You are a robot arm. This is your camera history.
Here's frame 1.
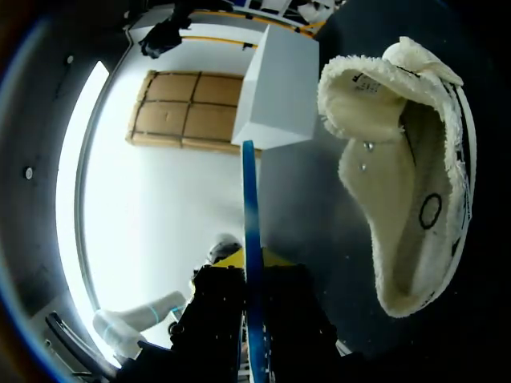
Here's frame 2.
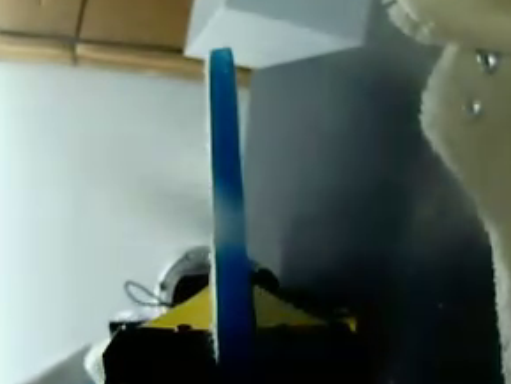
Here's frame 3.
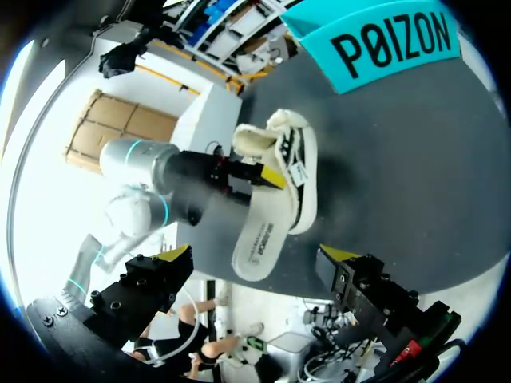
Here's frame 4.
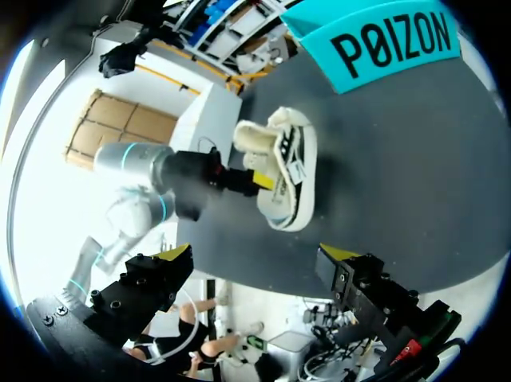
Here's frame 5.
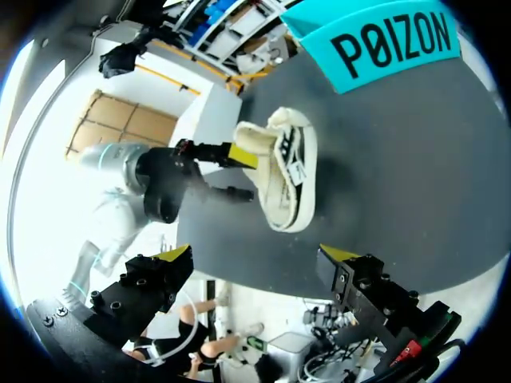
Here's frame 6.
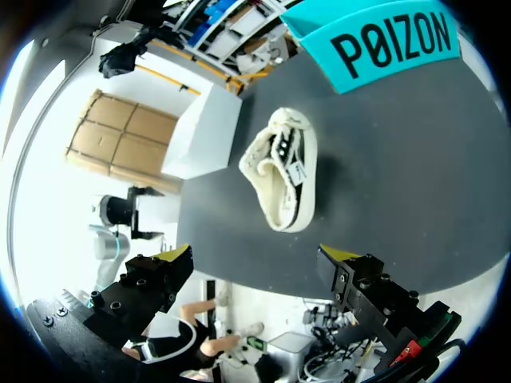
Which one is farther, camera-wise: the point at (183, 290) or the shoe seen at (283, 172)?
point at (183, 290)
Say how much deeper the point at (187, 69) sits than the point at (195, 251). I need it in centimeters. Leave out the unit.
107.7
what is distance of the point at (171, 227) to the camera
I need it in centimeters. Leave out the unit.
123.9
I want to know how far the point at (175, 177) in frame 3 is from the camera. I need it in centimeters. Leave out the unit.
23.7
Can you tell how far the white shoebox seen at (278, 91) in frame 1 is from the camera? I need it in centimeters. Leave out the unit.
30.0
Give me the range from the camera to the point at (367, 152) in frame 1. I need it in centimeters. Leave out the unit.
10.2
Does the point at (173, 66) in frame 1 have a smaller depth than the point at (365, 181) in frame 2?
no
